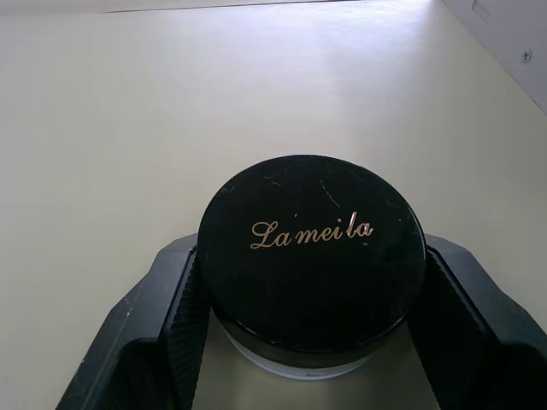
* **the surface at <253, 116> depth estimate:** 6 inches
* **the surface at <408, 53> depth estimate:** 7 inches
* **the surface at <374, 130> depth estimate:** 5 inches
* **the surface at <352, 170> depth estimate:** 3 inches
